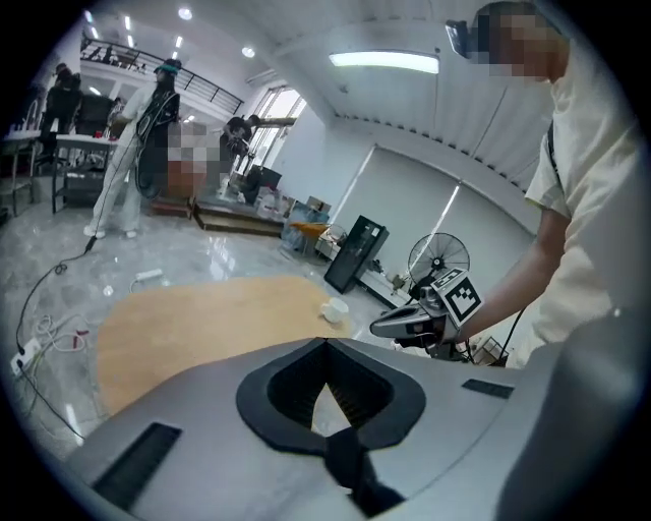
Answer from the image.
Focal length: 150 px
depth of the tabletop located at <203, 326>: 0.38 m
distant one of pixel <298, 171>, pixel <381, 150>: pixel <298, 171>
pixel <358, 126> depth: 2.80 m
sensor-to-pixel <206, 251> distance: 1.45 m
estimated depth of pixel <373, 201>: 2.90 m
